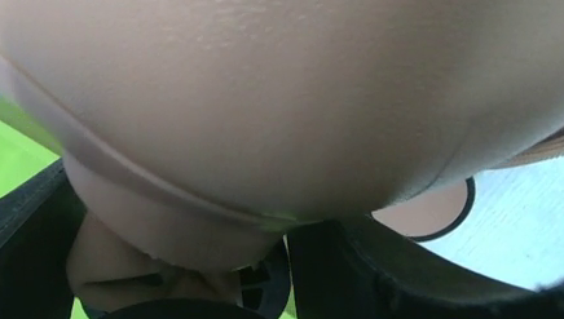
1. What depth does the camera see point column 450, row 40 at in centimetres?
6.9 centimeters
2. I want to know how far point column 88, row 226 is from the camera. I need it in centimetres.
11.1 centimeters
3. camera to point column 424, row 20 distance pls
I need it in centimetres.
6.6 centimeters
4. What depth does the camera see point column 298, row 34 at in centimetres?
6.4 centimeters
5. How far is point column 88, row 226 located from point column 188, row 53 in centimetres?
6.0 centimeters
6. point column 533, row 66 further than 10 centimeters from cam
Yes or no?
no
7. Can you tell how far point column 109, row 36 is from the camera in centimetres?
6.5 centimeters
